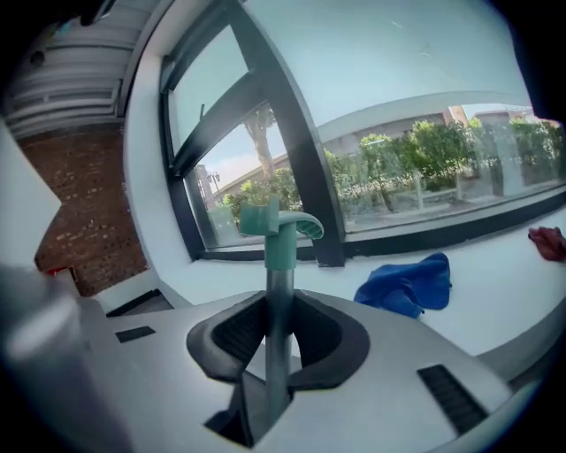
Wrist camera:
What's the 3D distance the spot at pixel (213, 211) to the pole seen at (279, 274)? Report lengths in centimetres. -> About 82.7 cm.
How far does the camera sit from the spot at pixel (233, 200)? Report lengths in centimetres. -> About 66.4 cm.
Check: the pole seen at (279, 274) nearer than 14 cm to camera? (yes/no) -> Yes.
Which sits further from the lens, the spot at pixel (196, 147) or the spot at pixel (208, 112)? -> The spot at pixel (196, 147).
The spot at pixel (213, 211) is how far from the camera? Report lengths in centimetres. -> About 79.2 cm.
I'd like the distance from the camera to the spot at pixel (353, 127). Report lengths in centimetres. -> About 31.7 cm.
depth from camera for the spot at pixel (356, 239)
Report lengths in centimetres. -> About 35.6 cm.
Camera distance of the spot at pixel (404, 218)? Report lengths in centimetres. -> About 32.3 cm.
